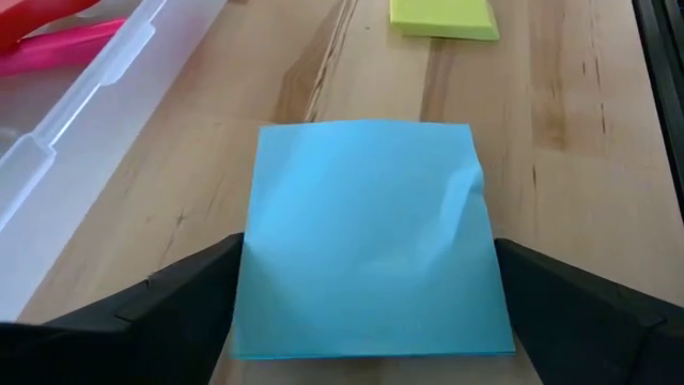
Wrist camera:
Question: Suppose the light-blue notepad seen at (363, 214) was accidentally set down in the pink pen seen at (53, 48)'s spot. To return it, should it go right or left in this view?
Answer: Right.

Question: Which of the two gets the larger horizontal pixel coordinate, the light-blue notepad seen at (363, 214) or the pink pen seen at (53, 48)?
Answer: The light-blue notepad.

